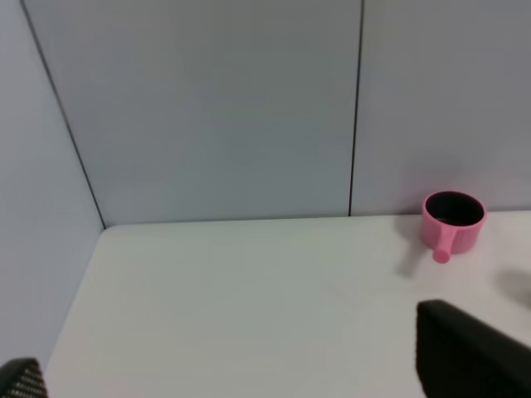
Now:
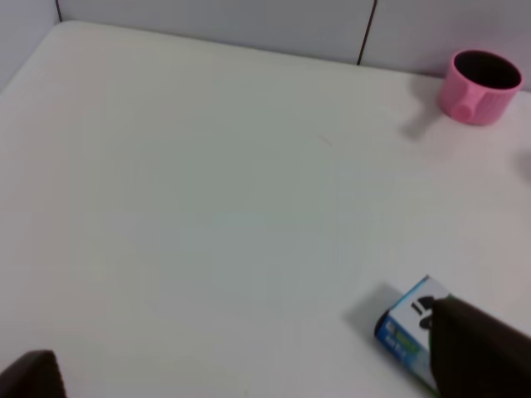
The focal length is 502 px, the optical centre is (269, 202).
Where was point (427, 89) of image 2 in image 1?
[410, 227]
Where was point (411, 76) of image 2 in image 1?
[394, 218]
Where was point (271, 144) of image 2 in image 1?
[290, 307]
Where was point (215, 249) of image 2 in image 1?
out of view
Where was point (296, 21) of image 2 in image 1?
[291, 192]
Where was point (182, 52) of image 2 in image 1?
[202, 233]
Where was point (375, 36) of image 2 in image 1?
[357, 193]
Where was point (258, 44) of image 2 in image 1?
[263, 213]
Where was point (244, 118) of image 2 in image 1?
[263, 286]
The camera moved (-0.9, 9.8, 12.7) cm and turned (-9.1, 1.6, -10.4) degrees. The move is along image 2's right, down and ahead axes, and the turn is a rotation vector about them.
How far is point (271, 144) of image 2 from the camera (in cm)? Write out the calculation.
Match in image 1: (290, 307)
Lens distortion: small
Corrected for the turn = (290, 307) rotated by (9.1, -1.6, 10.4) degrees = (264, 227)
Disparity in y = 227 - 144 = 83 px
Pixels from centre = 227 - 202 = 25 px
Depth = (focal length · move down - pixels from centre · move ahead) / disparity = (502 · 9.8 - 25 · 12.7) / 83 = (4919.6 - 317.5) / 83 = 4602.1 / 83 = 55.4 cm
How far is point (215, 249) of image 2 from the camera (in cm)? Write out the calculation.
Match in image 1: out of view, so can't triangulate
Estimated depth ≈ 44.9 cm
